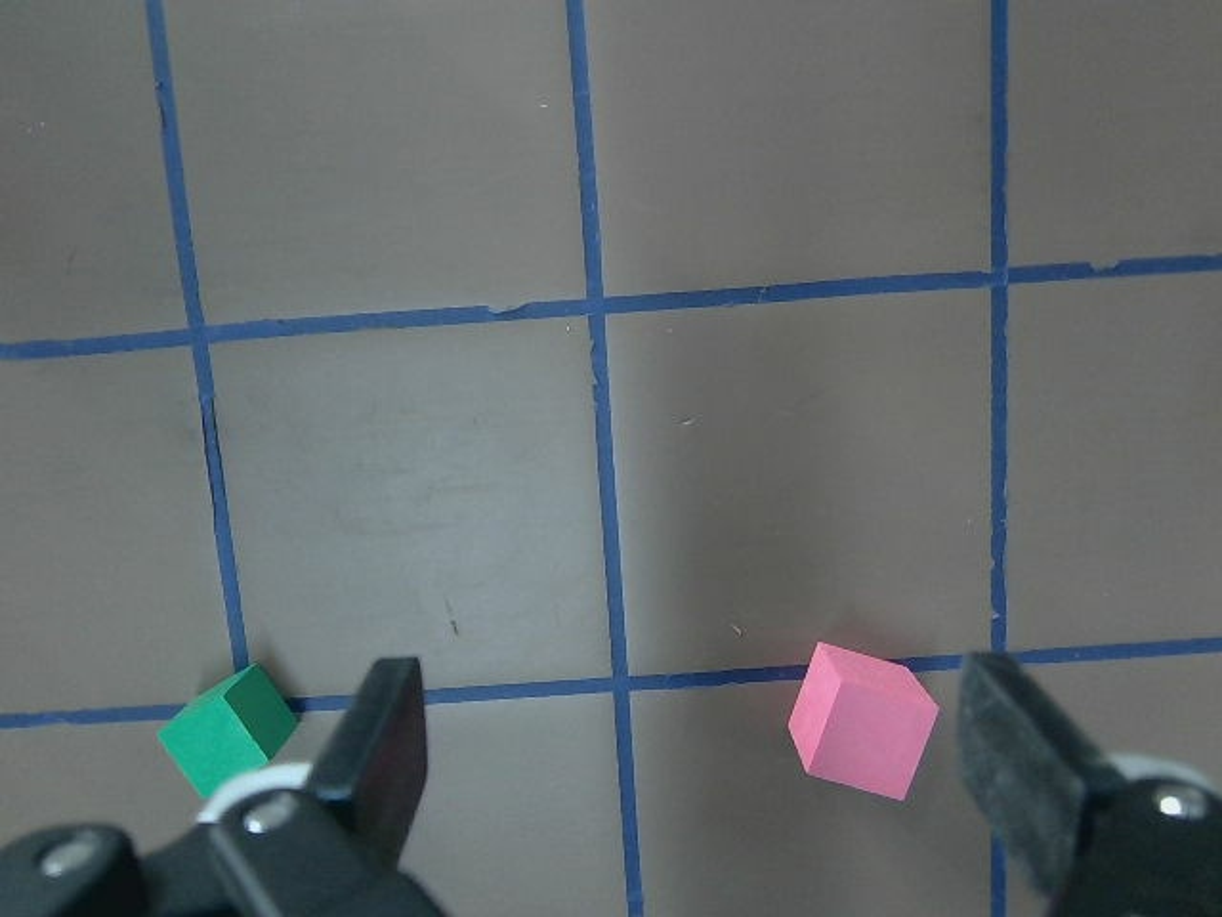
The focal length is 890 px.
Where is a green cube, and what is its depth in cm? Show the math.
Location: (226, 734)
Opposite edges: (204, 693), (254, 768)
Apparent size = sqrt((254 - 204)^2 + (768 - 693)^2) = 90 px
Physical size ≈ 5.3 cm
Depth = focal length * physical size / apparent size = 890 * 5.3 / 90 = 52.4 cm
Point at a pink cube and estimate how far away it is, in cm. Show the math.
Location: (863, 717)
Opposite edges: (797, 702), (926, 741)
Apparent size = sqrt((926 - 797)^2 + (741 - 702)^2) = 135 px
Physical size ≈ 7.9 cm
Depth = focal length * physical size / apparent size = 890 * 7.9 / 135 = 52.1 cm
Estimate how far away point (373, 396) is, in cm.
53.8
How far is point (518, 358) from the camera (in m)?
0.53
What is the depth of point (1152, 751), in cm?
57.4
